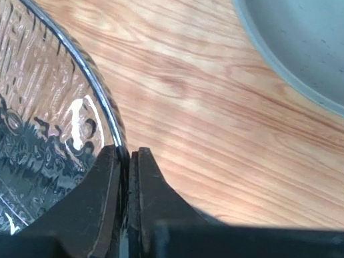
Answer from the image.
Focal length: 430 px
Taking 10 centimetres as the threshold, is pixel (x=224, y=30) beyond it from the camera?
yep
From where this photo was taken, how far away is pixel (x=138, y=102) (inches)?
8.8
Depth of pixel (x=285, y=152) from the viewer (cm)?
19.9
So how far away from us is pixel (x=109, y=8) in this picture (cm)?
21.4
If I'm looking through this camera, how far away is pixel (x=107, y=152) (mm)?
137
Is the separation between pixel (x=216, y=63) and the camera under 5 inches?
nope
